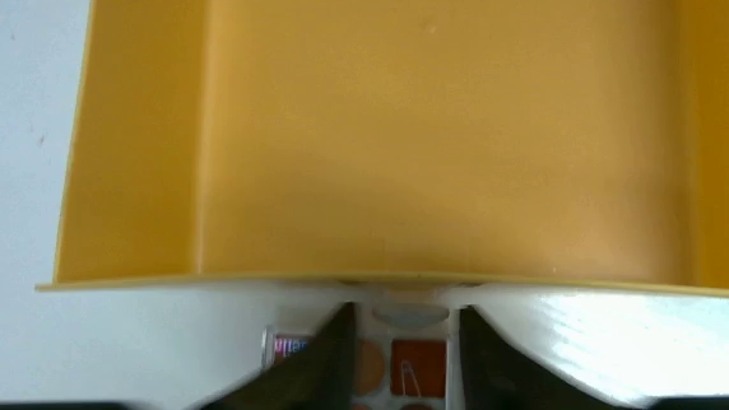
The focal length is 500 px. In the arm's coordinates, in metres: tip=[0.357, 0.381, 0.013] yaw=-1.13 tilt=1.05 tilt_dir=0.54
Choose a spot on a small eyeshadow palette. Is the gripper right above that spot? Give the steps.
Small eyeshadow palette: pixel (408, 409)
Where the gripper would land: (417, 317)
Gap right in the image ≈ -0.004 m
Gap up in the image ≈ -0.029 m
Image right, in the arm's axes = (cos(yaw), sin(yaw)) = (cos(-1.13), sin(-1.13)) = (0.427, -0.904)
Image up, in the arm's axes = (-sin(yaw), cos(yaw)) = (0.904, 0.427)
Move = gap right · image right + gap up · image up = -0.004 · (0.427, -0.904) + (-0.029) · (0.904, 0.427) = (-0.028, -0.009) m
Target = tip + move = (0.357, 0.381) + (-0.028, -0.009) = (0.329, 0.372) m
Distance to move = √((-0.028)² + (-0.009)²) = 0.029 m
Lined up (within 0.02 m)? 0.029 ≥ 0.02, so no
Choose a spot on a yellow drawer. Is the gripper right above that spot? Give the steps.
Yellow drawer: pixel (129, 122)
Where the gripper would land: (417, 317)
Gap right in the image ≈ -0.085 m
Gap up in the image ≈ 0.060 m
Image right, in the arm's axes = (cos(yaw), sin(yaw)) = (cos(-1.13), sin(-1.13)) = (0.427, -0.904)
Image up, in the arm's axes = (-sin(yaw), cos(yaw)) = (0.904, 0.427)
Move = gap right · image right + gap up · image up = -0.085 · (0.427, -0.904) + 0.060 · (0.904, 0.427) = (0.018, 0.102) m
Target = tip + move = (0.357, 0.381) + (0.018, 0.102) = (0.375, 0.483) m
Distance to move = √(0.018² + 0.102²) = 0.104 m
Lined up (within 0.02 m)? 0.104 ≥ 0.02, so no
